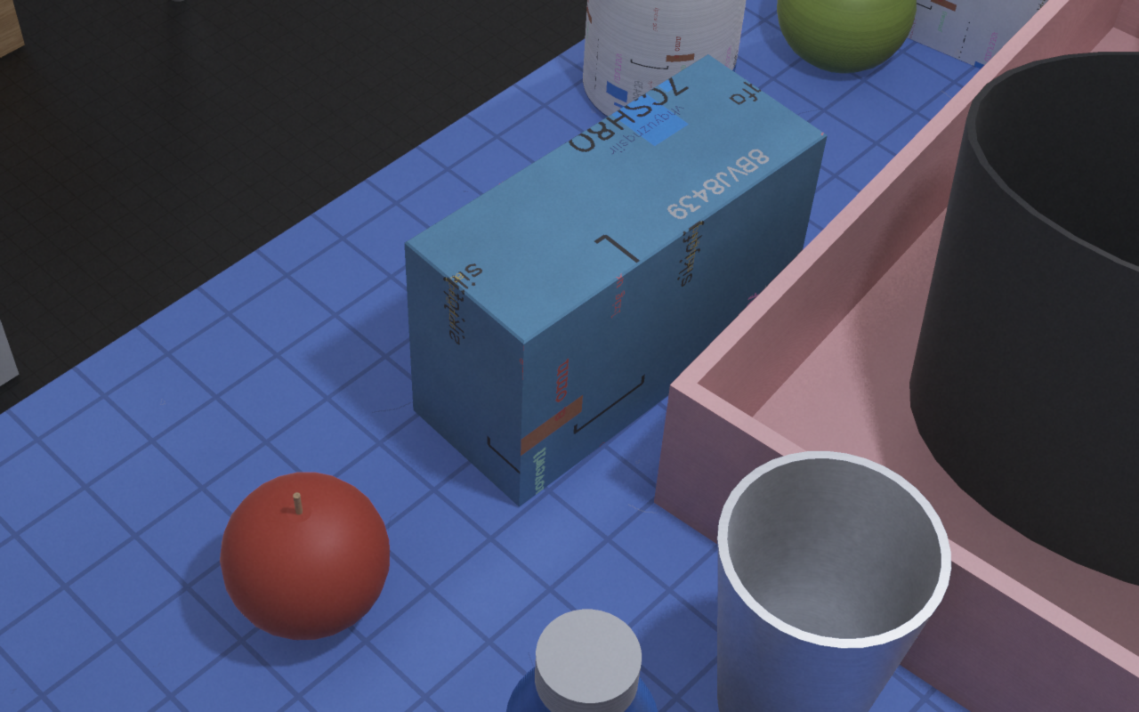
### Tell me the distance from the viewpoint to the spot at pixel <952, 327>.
About 592 mm

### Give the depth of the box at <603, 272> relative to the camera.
About 600 mm

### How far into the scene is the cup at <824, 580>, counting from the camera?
About 590 mm

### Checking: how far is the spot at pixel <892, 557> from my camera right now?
About 559 mm

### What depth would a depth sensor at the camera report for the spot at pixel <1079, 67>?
About 651 mm

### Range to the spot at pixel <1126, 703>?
About 545 mm

